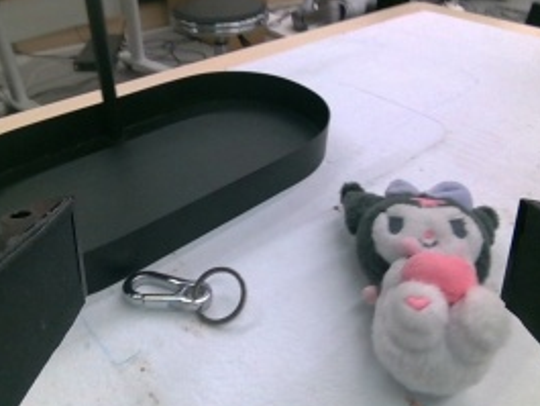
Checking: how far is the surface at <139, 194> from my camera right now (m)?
0.307

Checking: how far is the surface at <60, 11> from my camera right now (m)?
1.728

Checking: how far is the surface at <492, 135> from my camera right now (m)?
0.390

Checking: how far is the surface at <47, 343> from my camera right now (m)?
0.077

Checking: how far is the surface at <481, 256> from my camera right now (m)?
0.212

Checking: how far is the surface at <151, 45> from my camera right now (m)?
2.462

